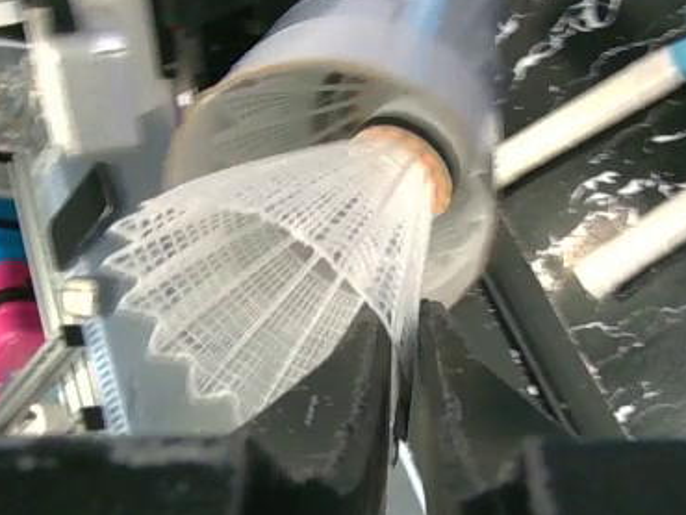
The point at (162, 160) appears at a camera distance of 81.7 centimeters.
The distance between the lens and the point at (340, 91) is 17.8 centimeters.
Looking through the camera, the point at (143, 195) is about 83.8 centimeters away.
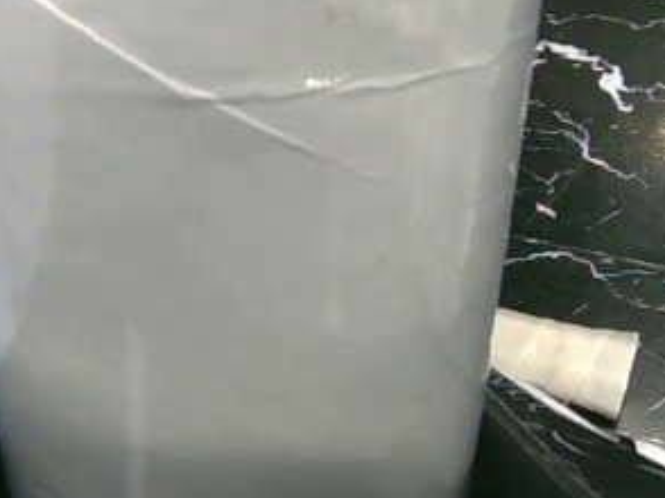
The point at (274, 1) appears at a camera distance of 6.6 centimeters.
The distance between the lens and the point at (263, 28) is 6.6 centimeters.
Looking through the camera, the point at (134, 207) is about 7.3 centimeters away.
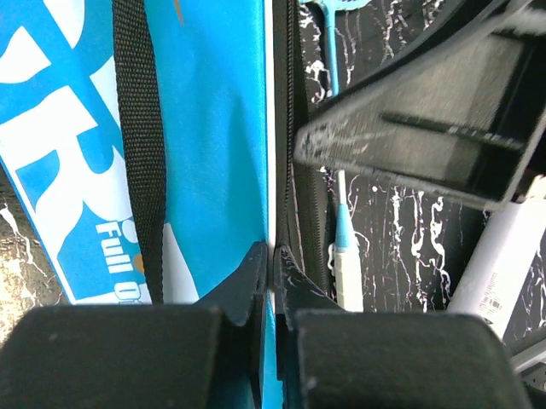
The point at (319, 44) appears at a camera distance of 34.6 centimeters.
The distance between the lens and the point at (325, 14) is 34.5 centimeters.
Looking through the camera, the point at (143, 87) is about 15.4 centimeters away.
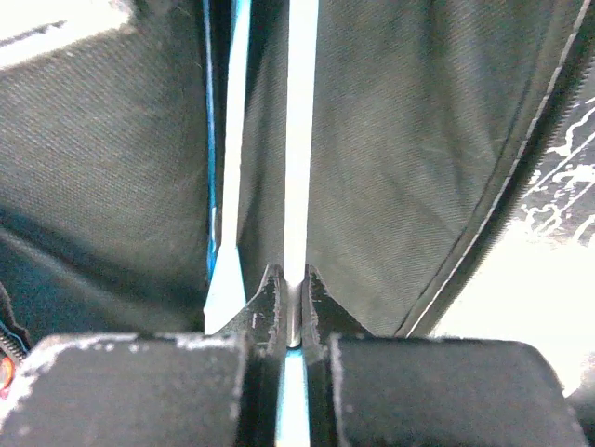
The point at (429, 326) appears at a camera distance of 26.1 centimeters.
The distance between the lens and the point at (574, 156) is 22.0 centimeters.
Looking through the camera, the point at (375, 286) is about 26.0 centimeters away.
